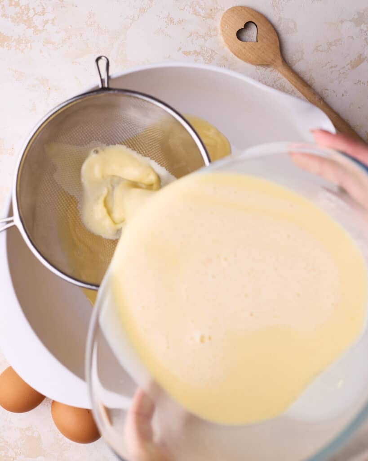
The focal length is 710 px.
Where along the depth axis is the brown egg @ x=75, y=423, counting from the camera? 71 centimetres
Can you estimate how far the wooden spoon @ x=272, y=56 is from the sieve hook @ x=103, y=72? 17 centimetres
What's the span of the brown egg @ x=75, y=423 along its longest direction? 6 centimetres
